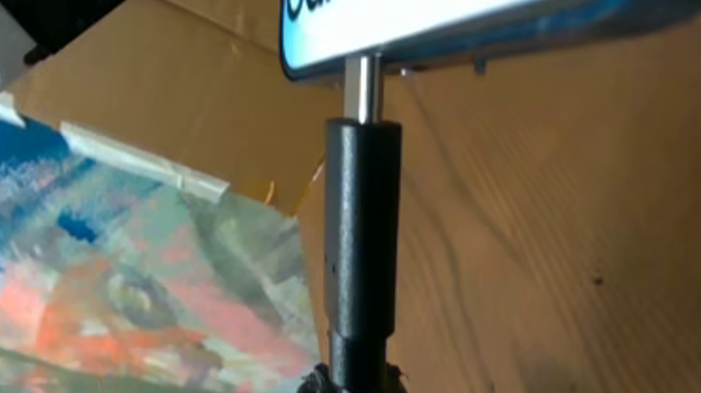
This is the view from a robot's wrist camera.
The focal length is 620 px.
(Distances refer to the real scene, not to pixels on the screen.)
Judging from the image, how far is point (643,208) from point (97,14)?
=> About 12.2 inches.
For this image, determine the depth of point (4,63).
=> About 7.3 inches.
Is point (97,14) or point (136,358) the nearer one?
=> Point (97,14).
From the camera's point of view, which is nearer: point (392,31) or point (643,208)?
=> Point (392,31).
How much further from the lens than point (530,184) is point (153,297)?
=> About 19.8 inches.
